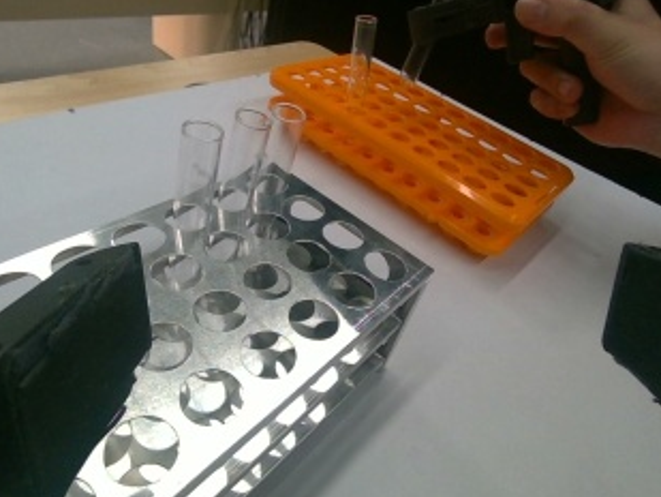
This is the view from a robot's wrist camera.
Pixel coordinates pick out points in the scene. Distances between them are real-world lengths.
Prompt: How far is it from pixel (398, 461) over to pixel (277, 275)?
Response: Approx. 10.7 cm

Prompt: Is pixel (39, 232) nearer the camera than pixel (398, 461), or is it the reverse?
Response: Pixel (398, 461)

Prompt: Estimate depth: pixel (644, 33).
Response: Approx. 29.0 cm

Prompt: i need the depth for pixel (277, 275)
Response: Approx. 18.1 cm

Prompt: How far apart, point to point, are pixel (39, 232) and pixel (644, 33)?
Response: Approx. 38.7 cm

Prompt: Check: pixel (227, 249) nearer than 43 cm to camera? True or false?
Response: True

